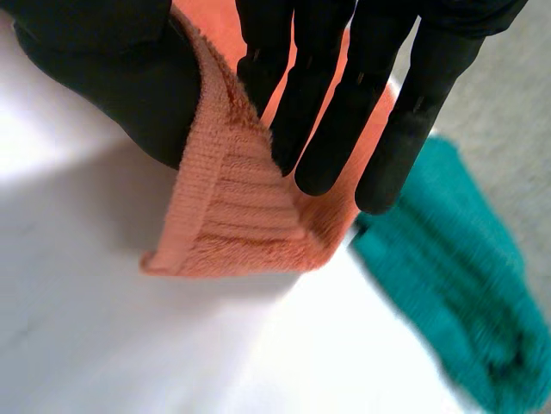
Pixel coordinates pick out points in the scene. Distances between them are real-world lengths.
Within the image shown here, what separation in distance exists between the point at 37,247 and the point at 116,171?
0.046 metres

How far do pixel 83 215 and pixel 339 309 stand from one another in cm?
14.1

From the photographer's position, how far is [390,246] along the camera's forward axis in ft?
0.705

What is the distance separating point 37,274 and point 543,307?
0.796 m

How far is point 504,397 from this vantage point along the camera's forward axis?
201 mm

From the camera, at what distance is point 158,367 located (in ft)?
0.398

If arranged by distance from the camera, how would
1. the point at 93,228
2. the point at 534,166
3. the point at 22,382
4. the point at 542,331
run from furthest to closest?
the point at 534,166
the point at 542,331
the point at 93,228
the point at 22,382

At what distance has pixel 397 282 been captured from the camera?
212 millimetres

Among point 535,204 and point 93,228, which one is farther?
point 535,204

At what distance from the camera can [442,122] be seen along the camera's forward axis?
0.567 meters

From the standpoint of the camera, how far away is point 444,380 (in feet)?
0.729

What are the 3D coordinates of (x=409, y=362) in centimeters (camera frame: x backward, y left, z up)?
(-21.0, -8.6, -9.9)

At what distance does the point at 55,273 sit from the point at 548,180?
664 millimetres

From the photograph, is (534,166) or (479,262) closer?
(479,262)

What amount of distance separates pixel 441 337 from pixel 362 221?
3.48 inches

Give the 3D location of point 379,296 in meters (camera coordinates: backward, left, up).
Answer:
(-0.223, -0.070, -0.060)

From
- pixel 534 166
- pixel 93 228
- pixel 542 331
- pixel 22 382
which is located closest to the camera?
pixel 22 382

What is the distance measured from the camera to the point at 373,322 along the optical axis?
0.208 m

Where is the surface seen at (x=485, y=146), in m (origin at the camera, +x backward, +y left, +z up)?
(-0.553, -0.350, 0.095)

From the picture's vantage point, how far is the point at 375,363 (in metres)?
0.192

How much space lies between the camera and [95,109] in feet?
0.517

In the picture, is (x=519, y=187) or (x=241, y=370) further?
(x=519, y=187)
